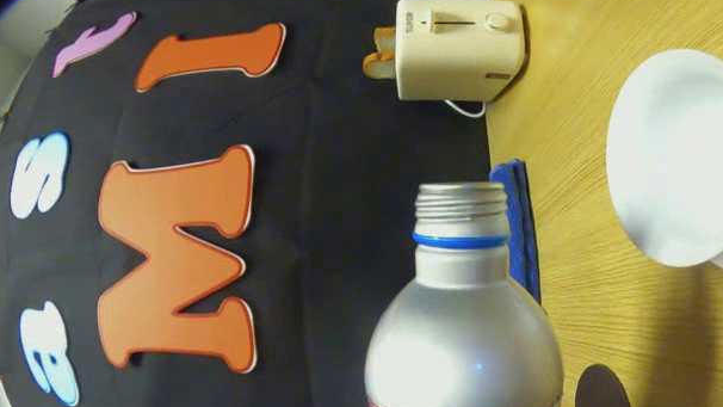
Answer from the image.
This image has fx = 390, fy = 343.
How far does pixel <632, 302> lie from the point of view of this shot? Round it. Answer: ~0.16 meters
How far does pixel <406, 303> lie from the point of view of this shot? Round it. Answer: ~0.10 meters
How far does pixel <300, 99> lie from the point of view of this shot? Round it. Answer: ~0.58 meters
How far does pixel <258, 133> lie from the point of view of this shot? Round it. Answer: ~0.56 meters
